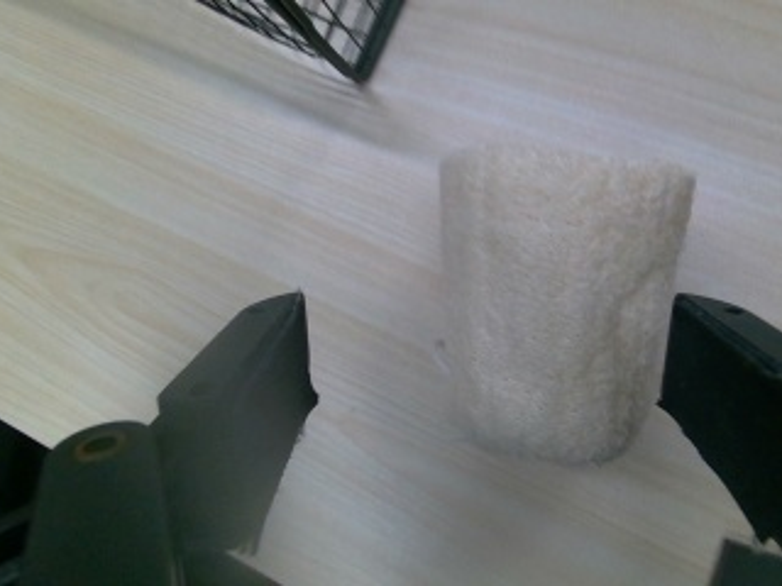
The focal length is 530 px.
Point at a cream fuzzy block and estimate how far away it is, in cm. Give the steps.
Pixel: (565, 299)
Edges: (526, 453), (571, 151)
Span in pixels = sqrt((571 - 526)^2 + (453 - 151)^2) = 305 px
True span: about 7.3 cm
Depth = focal length * true span / span in pixels = 530 * 7.3 / 305 = 12.7 cm
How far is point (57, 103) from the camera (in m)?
0.223
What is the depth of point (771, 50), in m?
0.171
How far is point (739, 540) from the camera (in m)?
0.176
